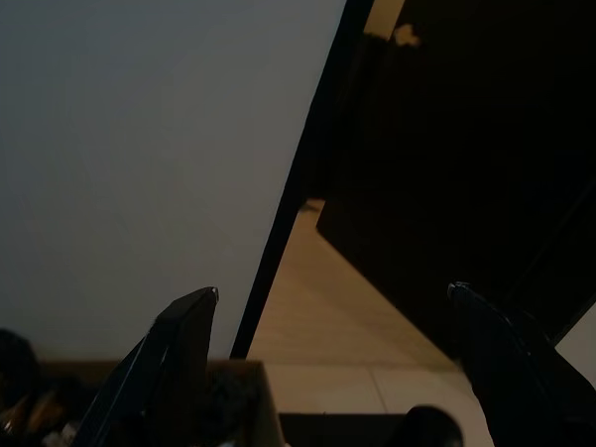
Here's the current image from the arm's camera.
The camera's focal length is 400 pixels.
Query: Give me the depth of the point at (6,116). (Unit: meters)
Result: 0.439 m
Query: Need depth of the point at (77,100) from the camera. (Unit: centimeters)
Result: 44.7 cm
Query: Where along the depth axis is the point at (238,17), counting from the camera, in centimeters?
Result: 44.1 cm
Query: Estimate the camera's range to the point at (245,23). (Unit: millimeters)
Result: 446 mm
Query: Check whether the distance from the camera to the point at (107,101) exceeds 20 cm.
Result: Yes
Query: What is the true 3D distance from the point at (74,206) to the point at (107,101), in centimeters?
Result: 14.6 cm
